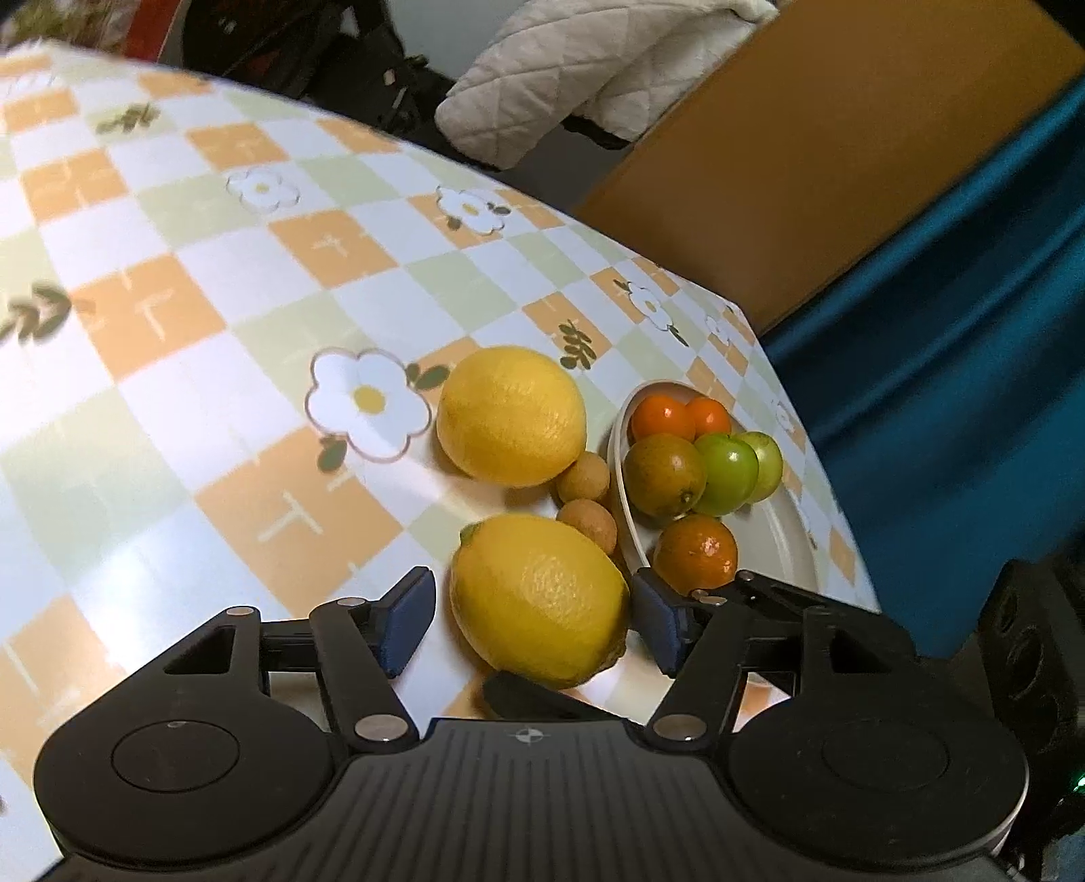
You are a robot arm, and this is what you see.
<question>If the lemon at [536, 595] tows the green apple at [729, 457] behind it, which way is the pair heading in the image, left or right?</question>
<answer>left</answer>
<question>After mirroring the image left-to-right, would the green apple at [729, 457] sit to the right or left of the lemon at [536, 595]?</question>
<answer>left</answer>
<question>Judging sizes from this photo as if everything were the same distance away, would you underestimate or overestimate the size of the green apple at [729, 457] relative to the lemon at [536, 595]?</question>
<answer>underestimate</answer>
